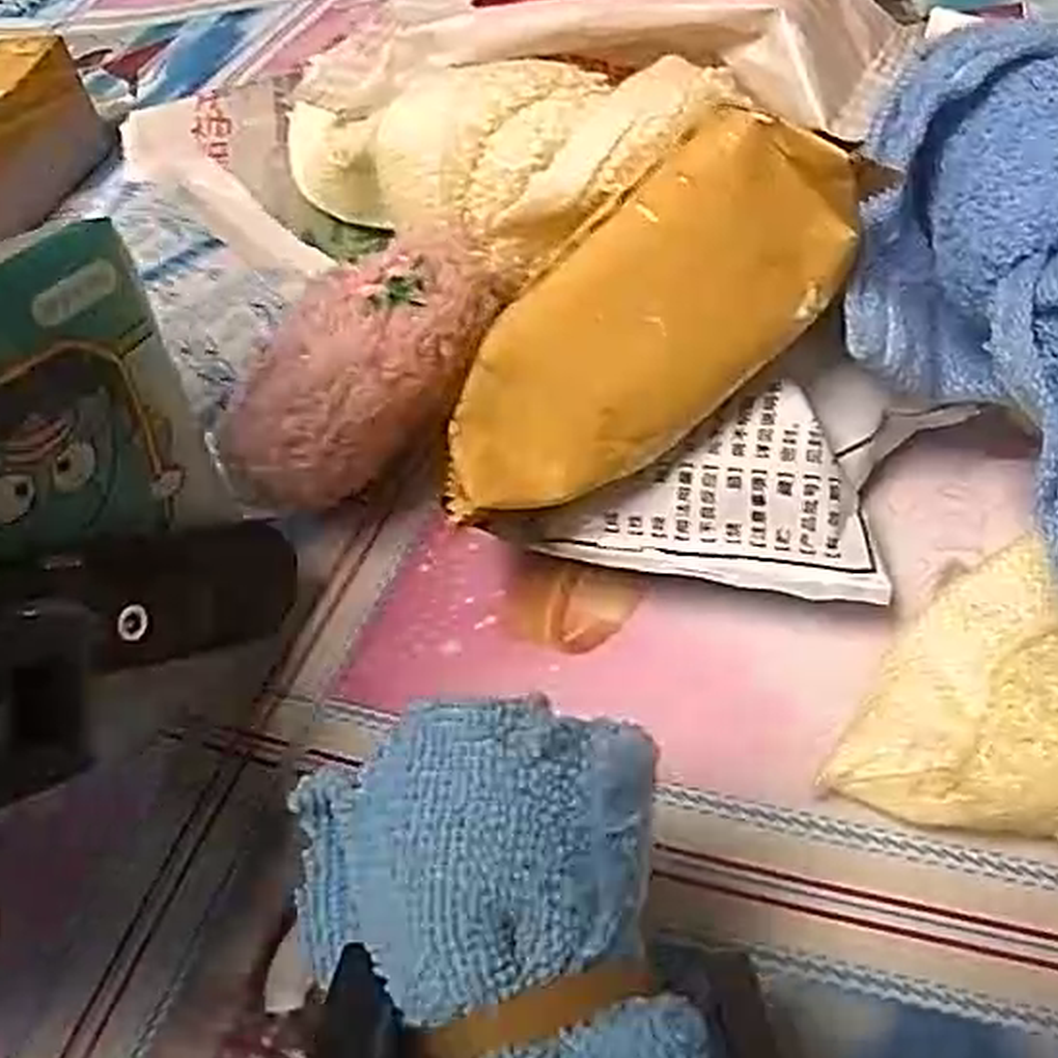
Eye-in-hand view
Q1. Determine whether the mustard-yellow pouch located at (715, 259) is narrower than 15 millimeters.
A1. No.

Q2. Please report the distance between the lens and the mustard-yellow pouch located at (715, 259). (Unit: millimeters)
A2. Approximately 151 millimeters.

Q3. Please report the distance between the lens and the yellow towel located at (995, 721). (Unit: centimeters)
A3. Approximately 15.0 centimeters.

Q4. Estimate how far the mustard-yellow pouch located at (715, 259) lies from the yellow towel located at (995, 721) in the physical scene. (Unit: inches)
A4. Approximately 2.8 inches.

